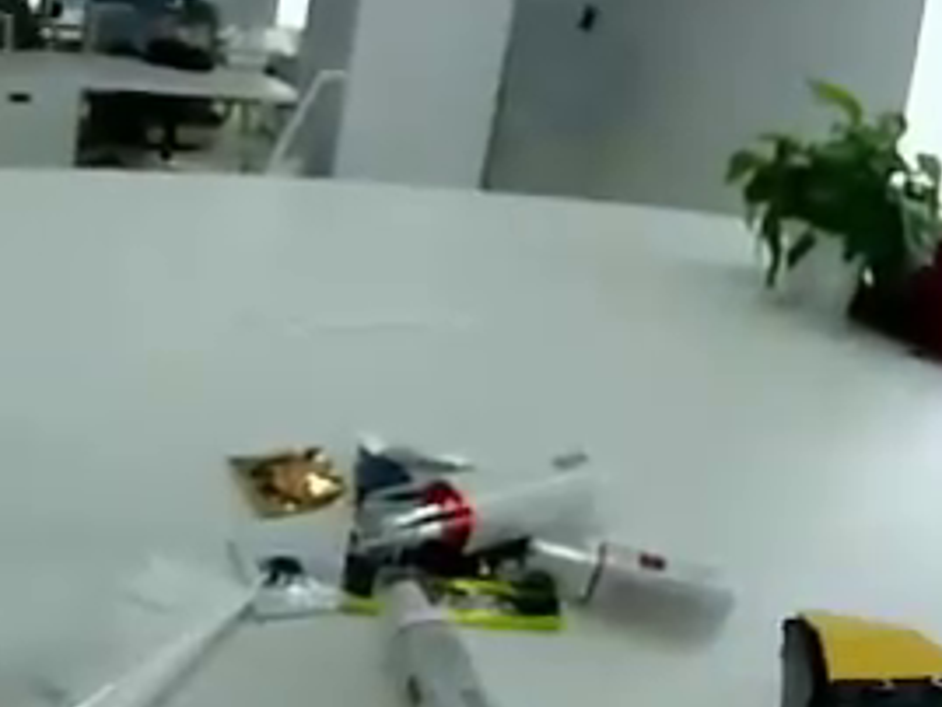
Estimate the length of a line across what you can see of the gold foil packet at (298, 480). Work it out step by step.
Physical size ≈ 6.2 cm
Endpoints: (243, 488), (340, 475)
Apparent size = sqrt((340 - 243)^2 + (488 - 475)^2) = 98 px
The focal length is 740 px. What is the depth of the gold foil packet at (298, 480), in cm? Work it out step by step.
Distance from the camera = focal length * physical size / apparent size = 740 * 6.2 / 98 = 46.8 cm
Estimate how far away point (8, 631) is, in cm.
28.8
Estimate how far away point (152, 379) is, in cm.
53.8
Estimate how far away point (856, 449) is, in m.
0.600
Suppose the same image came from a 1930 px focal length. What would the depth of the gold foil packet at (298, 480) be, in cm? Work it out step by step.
Distance from the camera = focal length * physical size / apparent size = 1930 * 6.2 / 98 = 122.1 cm
